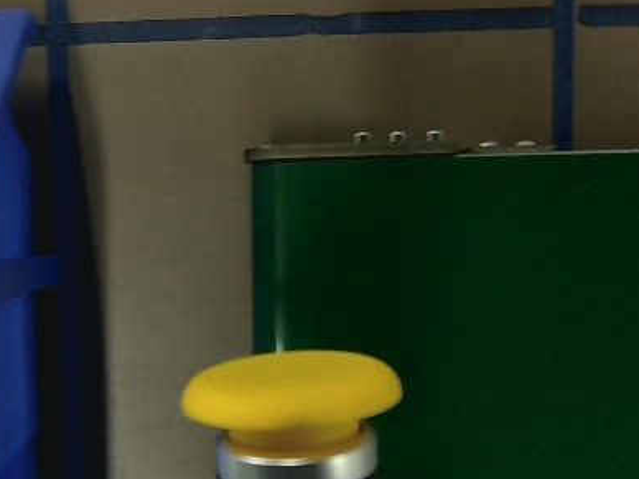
(1) Guess how far pixel column 468, row 214 is from the lens. (in cm) Tell me briefly.
Solution: Pixel column 468, row 214 has a depth from the camera of 30.6 cm.
(2) How much more distant than pixel column 376, row 186 is pixel column 55, row 84 (cm)? Tell me briefly.
Solution: Pixel column 55, row 84 sits deeper in the scene than pixel column 376, row 186, by 5.6 cm.
(3) From the camera, how far is pixel column 623, row 402 (cm)? Tell me briefly.
Solution: The depth of pixel column 623, row 402 is 31.4 cm.
(4) Not the pixel distance, the real one: how far is pixel column 20, row 469 from pixel column 376, row 186 (cm)? Tell me briefly.
Solution: Going straight from pixel column 20, row 469 to pixel column 376, row 186 covers 19.9 cm.
(5) Depth to pixel column 20, row 469, please. (in cm) Tell me briefly.
Solution: From the lens, pixel column 20, row 469 is about 32.6 cm away.
(6) What depth does the camera see pixel column 209, row 269 at (cm)? Tell me briefly.
Solution: Along the camera's viewing axis, pixel column 209, row 269 is 36.6 cm out.
(7) Depth to pixel column 613, row 316, please. (in cm) Tell me briefly.
Solution: The estimated depth of pixel column 613, row 316 from the camera is 31.4 cm.
